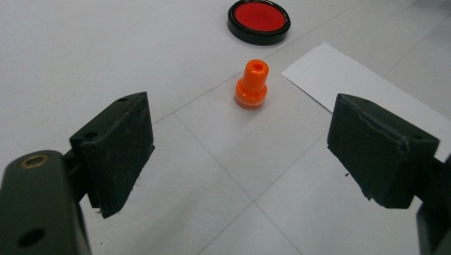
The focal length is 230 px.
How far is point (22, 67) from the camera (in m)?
0.189
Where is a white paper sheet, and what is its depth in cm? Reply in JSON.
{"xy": [372, 90], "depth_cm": 21.8}
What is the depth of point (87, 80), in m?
0.189
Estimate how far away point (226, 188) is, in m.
0.152
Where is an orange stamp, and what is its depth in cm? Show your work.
Position in the image: (252, 84)
Edge pixels: (250, 109), (253, 60)
Apparent size = √((253 - 250)² + (109 - 60)²) = 49 px
True size ≈ 3.9 cm
Depth = focal length × true size / apparent size = 230 × 3.9 / 49 = 18.3 cm
